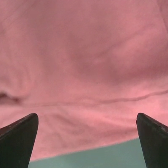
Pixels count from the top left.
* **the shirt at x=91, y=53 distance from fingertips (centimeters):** 7
